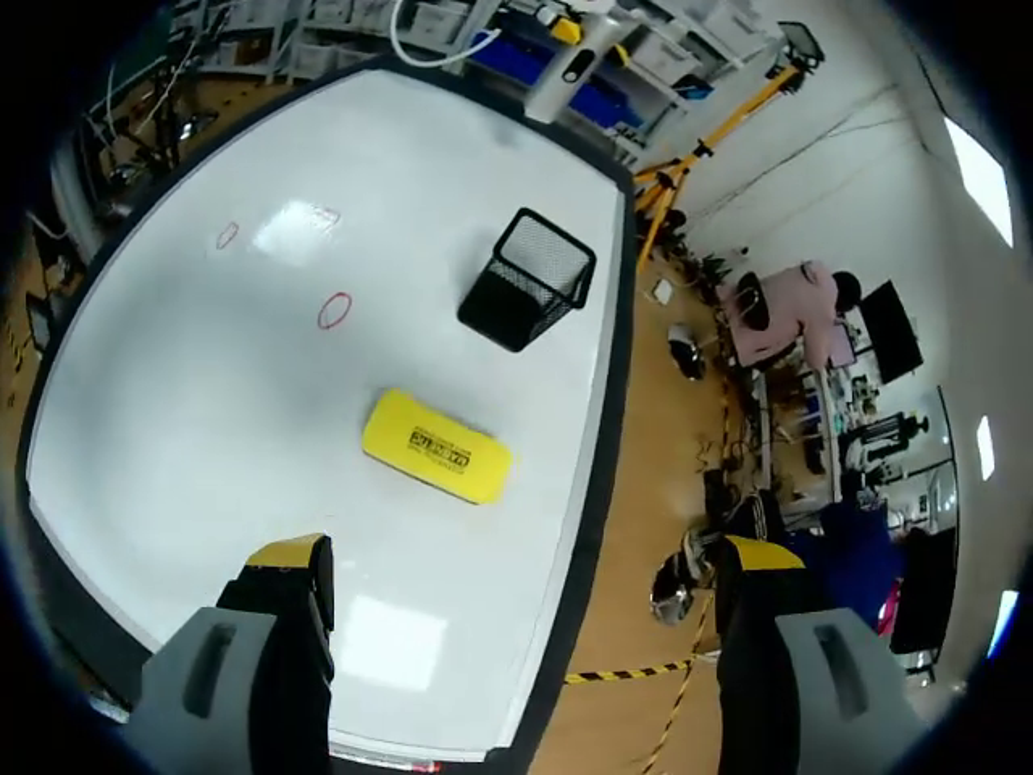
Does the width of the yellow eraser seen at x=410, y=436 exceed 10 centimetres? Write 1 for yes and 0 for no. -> 0
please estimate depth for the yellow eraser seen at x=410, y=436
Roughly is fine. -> approximately 23 centimetres
